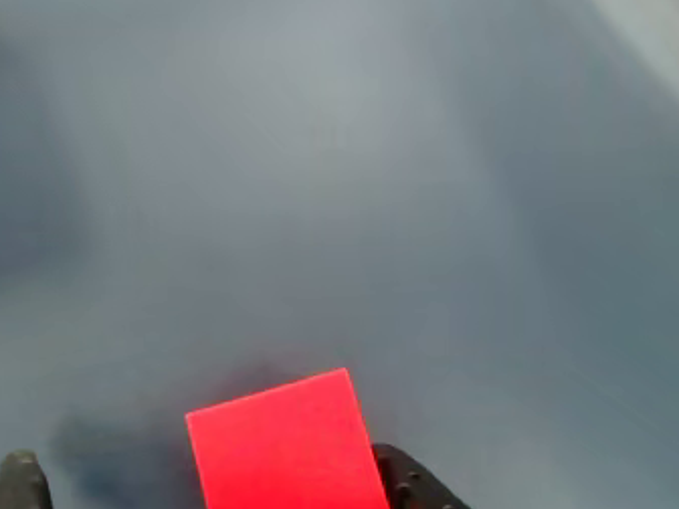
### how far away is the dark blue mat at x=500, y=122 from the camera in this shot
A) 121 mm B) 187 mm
B

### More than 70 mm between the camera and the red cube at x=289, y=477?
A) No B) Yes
B

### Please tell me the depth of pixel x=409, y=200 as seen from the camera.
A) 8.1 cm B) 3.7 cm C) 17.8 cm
C

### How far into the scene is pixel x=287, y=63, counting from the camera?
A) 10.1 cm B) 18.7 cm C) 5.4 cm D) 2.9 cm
B

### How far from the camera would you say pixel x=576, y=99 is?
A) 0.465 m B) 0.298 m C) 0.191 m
C

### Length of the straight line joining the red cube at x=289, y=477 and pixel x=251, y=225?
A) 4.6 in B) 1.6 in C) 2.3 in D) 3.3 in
C

